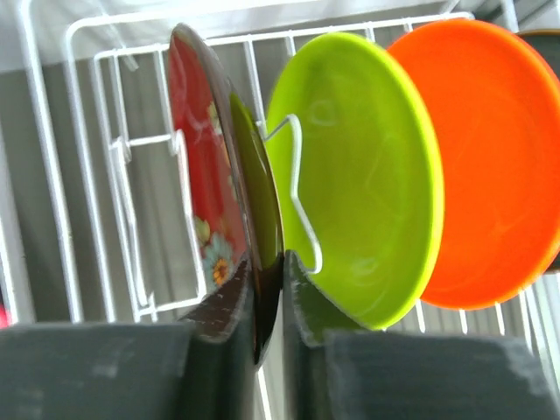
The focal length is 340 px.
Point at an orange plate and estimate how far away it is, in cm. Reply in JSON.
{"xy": [491, 92], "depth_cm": 15.6}
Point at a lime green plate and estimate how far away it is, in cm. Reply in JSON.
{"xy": [370, 190], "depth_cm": 16.4}
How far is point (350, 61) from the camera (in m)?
0.152
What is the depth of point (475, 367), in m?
0.031
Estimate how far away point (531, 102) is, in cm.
13.8
